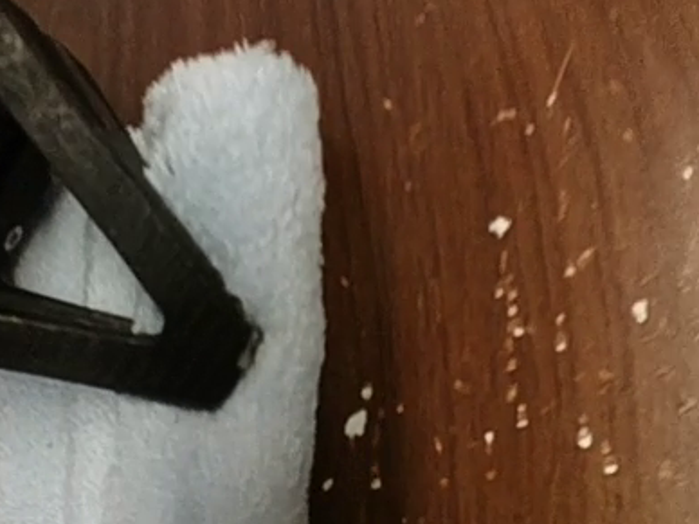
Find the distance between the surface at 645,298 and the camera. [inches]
Estimated at 3.7 in.
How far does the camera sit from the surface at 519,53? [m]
Depth: 0.116 m.
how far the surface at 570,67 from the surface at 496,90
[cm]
Best guess: 1.6 cm.
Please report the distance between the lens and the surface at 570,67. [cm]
Roughly 11.1 cm from the viewpoint.
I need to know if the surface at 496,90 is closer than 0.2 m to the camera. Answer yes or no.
Yes
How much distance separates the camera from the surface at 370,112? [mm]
The camera is 125 mm from the surface at 370,112.
